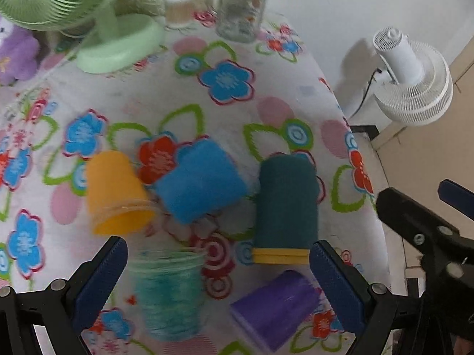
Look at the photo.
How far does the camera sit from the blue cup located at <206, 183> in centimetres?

19.2

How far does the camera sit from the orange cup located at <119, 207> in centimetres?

17.1

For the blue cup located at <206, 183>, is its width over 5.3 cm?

yes

